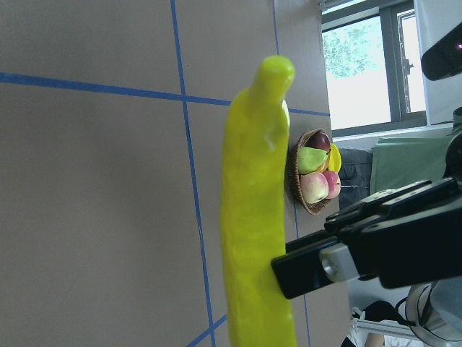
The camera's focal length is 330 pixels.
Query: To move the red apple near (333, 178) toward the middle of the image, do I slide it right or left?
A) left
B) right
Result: A)
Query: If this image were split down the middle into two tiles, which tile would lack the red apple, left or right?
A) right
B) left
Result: B)
